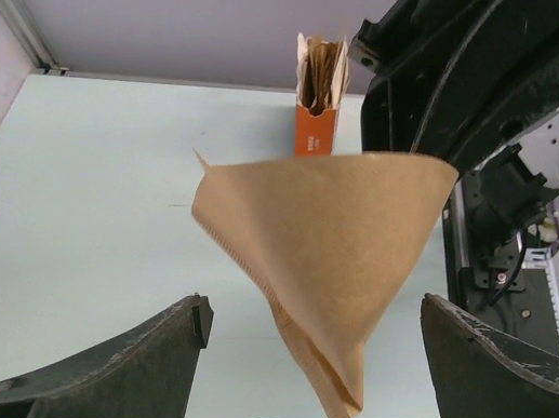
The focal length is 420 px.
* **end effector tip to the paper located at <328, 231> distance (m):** 0.03
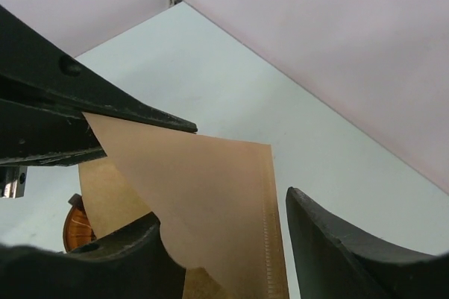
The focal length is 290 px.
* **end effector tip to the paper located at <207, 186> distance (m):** 0.02
